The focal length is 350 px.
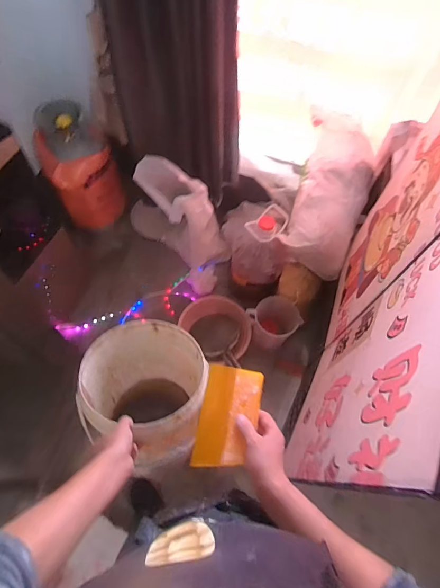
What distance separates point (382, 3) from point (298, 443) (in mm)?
1480

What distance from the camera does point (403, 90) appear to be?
1317 millimetres

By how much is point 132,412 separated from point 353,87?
147.5cm

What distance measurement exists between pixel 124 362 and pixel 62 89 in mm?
1322

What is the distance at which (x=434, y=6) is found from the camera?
1123mm

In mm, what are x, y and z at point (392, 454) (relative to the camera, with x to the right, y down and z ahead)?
(240, 223, 490)

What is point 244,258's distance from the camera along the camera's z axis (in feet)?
5.127

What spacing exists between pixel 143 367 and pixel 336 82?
52.94 inches

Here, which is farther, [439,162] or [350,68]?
[350,68]

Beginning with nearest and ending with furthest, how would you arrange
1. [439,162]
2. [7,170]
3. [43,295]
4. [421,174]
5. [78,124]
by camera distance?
[439,162] < [421,174] < [7,170] < [78,124] < [43,295]

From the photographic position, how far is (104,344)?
36.16 inches

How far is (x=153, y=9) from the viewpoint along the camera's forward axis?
109.1 cm

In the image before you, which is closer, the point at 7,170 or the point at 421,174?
the point at 421,174

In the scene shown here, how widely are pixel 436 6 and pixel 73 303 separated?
184.1 centimetres

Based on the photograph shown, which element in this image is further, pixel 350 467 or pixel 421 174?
pixel 421 174

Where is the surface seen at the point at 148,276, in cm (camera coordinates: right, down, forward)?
(-40.6, -10.0, 199.8)

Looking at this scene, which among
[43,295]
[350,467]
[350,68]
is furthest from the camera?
[43,295]

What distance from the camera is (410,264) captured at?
81.5 cm

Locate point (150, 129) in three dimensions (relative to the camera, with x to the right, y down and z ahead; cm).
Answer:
(-28.2, -67.1, 143.9)

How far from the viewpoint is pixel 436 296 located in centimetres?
59.5

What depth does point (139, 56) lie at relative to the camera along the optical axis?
1206 millimetres

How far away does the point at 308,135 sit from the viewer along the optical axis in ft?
5.348

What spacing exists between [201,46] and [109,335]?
39.36 inches
